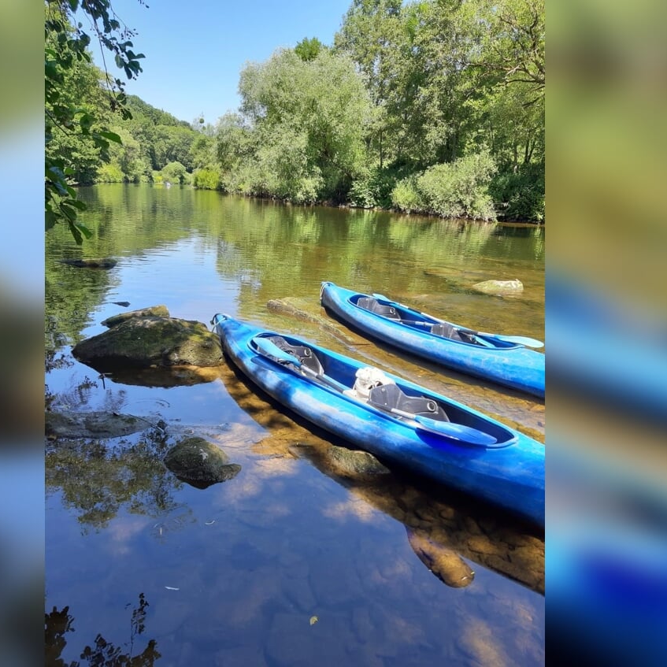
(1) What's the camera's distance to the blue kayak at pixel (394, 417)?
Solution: It's about 4529 millimeters away.
